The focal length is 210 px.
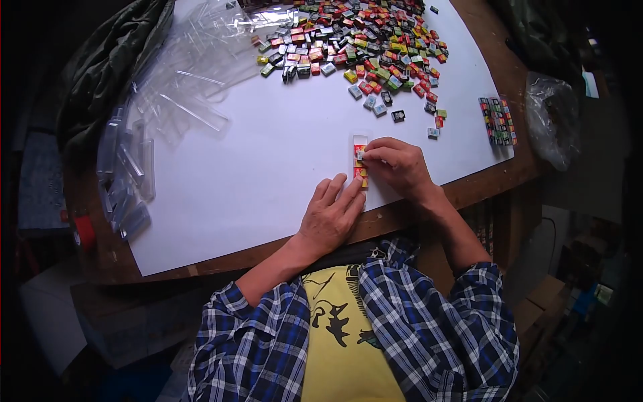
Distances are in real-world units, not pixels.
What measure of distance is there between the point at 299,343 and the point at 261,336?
65 millimetres

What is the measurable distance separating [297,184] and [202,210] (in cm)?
19.8

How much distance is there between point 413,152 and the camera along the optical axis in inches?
11.23

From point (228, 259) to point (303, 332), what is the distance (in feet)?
0.810

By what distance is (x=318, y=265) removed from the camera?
346mm

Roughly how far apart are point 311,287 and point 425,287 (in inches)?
6.64

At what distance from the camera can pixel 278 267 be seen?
336 millimetres

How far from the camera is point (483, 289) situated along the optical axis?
0.225 metres

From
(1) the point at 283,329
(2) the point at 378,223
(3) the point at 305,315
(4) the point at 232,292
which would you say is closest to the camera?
(1) the point at 283,329

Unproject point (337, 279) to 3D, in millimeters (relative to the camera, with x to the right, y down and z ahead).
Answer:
(22, 115, 302)

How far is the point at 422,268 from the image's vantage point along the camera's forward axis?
2.057 feet

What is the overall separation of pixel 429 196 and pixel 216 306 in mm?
397

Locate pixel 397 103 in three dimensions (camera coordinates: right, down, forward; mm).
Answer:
(148, -200, 358)

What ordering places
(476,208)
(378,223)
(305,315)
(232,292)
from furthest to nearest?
(476,208) → (378,223) → (232,292) → (305,315)

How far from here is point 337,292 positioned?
27.5 cm

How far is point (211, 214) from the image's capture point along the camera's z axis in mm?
359

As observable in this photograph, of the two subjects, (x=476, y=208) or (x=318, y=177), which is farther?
(x=476, y=208)

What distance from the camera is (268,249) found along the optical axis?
0.374 m

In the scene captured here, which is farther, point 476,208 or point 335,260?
point 476,208

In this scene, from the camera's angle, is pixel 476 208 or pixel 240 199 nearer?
pixel 240 199

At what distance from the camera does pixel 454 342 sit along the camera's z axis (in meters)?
0.161

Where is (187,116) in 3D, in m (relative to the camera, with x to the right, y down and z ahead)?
(-0.276, -0.178, 0.328)

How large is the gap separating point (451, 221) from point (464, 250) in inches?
2.38
